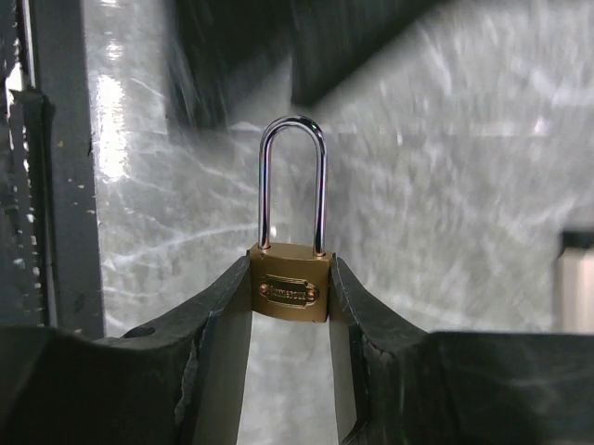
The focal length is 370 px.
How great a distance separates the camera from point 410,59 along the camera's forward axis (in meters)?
0.33

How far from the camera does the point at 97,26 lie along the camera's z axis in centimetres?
26.9

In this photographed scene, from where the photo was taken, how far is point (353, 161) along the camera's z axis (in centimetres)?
32.1

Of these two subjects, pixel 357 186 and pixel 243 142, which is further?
pixel 357 186

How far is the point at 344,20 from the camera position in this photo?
31.7 cm

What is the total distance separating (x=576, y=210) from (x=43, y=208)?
0.50 metres

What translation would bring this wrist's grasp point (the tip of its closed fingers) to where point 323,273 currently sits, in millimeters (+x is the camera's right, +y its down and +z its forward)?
(12, 0, -19)

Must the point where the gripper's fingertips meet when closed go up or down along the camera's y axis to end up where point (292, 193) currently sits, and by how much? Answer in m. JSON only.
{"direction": "up", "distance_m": 0.041}

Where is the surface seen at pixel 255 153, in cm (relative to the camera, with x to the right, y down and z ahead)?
(-3.9, -5.5, 30.0)

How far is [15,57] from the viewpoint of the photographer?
10.08 inches

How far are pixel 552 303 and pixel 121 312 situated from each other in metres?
0.41

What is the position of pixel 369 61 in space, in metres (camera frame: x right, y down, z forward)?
(0.059, -0.142, 0.323)

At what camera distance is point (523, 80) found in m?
0.36

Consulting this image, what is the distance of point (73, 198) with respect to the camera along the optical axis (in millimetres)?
270

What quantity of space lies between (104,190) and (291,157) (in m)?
0.15

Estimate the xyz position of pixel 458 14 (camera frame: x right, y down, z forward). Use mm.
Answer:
(147, -197, 345)

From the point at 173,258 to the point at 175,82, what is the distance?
0.14 metres

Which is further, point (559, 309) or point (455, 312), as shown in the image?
point (559, 309)

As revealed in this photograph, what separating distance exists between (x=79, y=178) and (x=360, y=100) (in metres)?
0.24

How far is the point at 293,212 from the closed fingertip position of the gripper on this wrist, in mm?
162

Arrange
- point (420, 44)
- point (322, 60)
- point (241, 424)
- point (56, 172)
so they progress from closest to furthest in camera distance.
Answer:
point (241, 424)
point (56, 172)
point (322, 60)
point (420, 44)

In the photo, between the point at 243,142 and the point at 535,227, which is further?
the point at 535,227

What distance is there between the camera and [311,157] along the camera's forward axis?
1.023 ft

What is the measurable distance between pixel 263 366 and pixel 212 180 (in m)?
0.24

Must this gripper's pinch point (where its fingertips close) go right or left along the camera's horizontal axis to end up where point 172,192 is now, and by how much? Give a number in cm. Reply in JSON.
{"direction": "left", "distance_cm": 9.7}

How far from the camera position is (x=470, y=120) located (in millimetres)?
351

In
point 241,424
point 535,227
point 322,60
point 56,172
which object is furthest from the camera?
point 535,227
